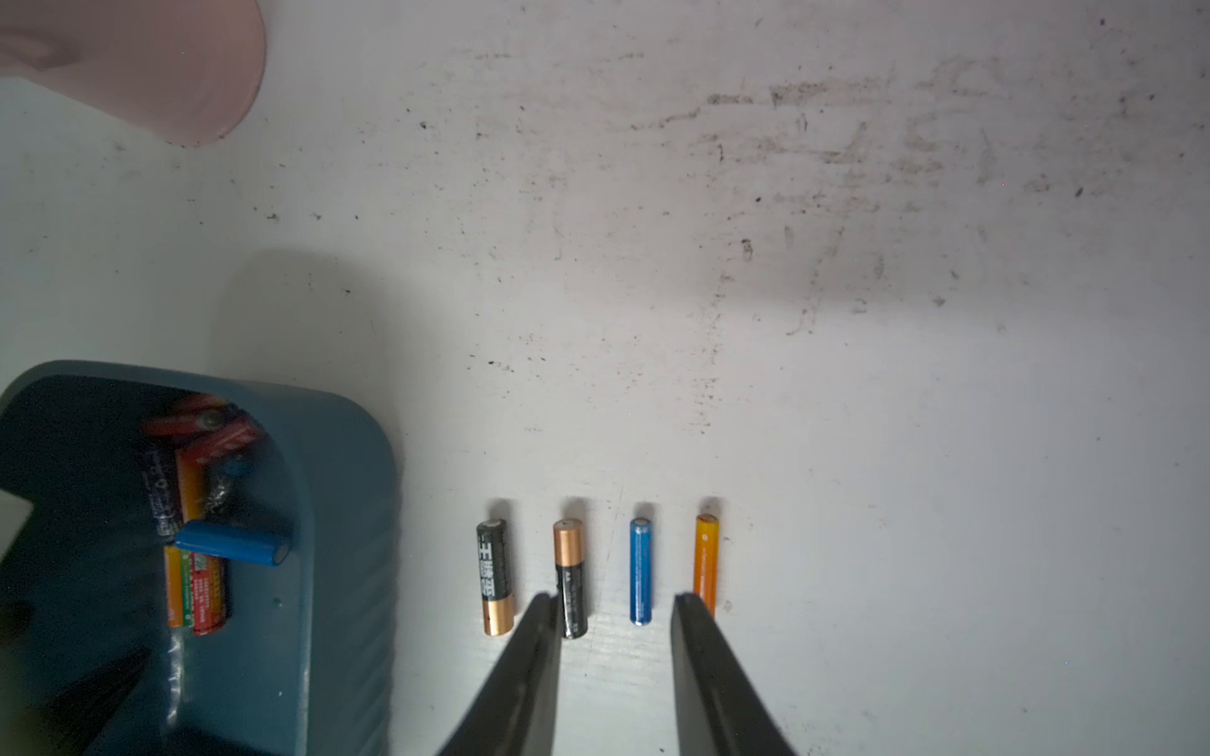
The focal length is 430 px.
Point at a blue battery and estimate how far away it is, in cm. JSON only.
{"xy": [640, 526], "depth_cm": 19.1}
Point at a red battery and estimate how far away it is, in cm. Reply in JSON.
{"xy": [216, 445], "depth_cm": 22.2}
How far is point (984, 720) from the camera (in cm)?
17.9
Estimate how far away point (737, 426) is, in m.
0.190
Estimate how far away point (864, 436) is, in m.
0.182
